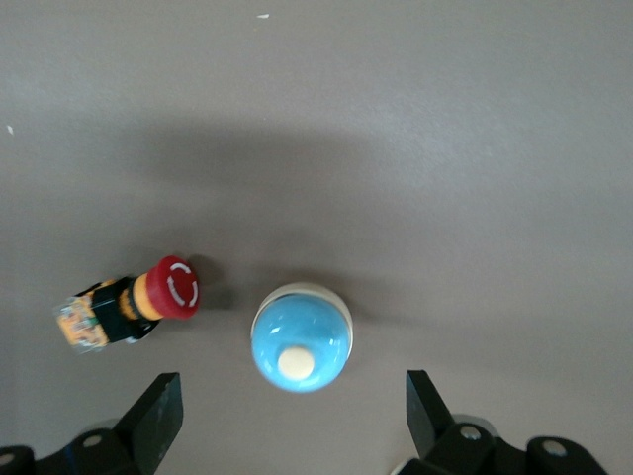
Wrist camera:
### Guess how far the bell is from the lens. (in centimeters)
About 21.3 cm.

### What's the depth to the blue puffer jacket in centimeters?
I can't tell, because I don't see any blue puffer jacket.

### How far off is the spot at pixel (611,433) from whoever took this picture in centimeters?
About 25.4 cm.

